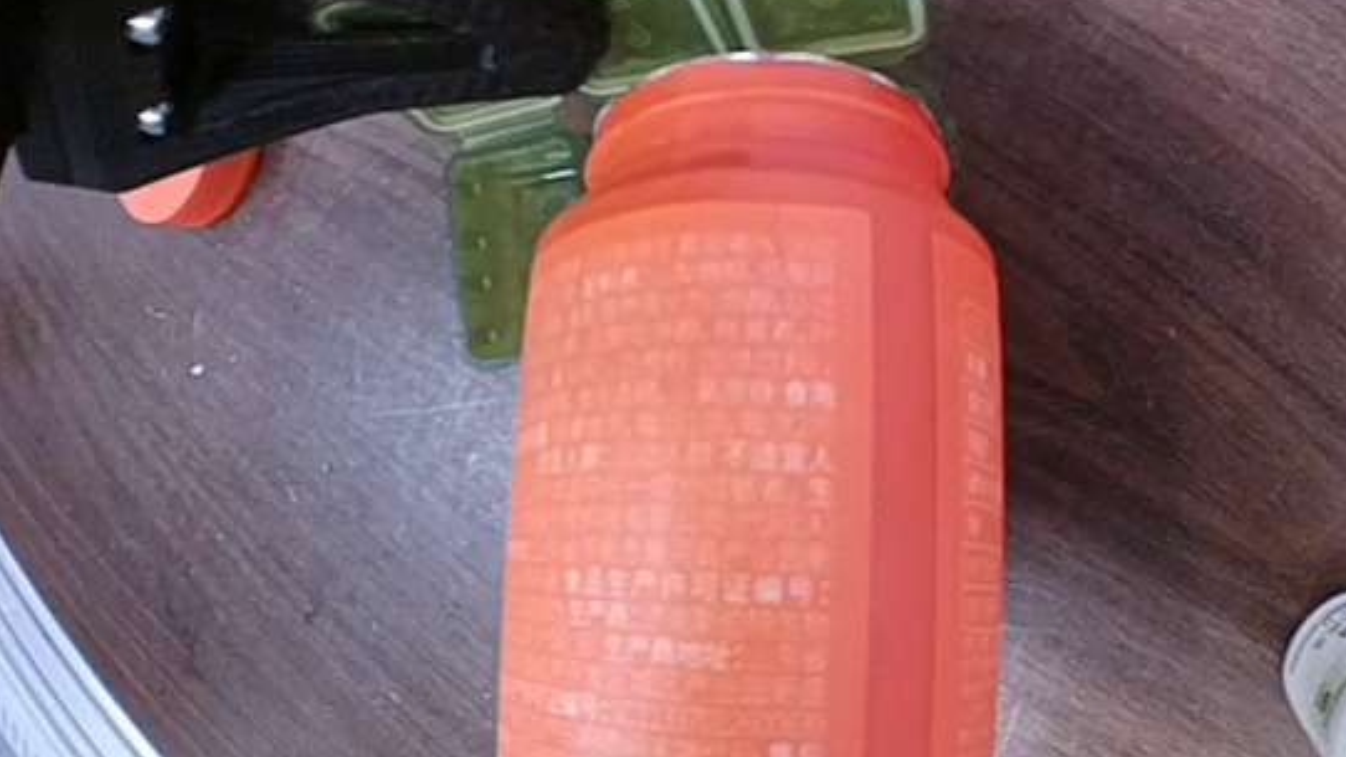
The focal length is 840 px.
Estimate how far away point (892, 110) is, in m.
0.084
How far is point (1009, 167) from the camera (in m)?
0.136
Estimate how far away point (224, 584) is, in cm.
21.4
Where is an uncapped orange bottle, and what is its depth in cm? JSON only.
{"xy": [751, 524], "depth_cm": 6.6}
